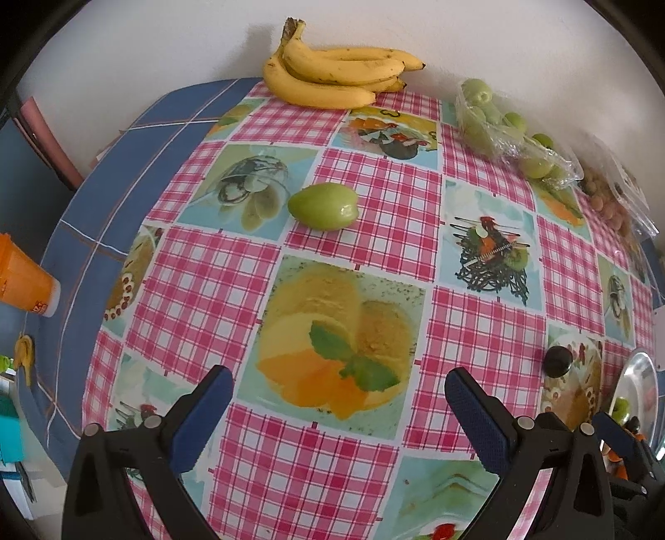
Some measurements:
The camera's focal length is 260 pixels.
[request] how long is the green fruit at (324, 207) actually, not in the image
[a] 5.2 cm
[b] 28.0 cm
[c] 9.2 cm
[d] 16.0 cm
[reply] a
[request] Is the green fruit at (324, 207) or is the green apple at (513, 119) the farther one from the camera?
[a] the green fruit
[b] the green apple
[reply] b
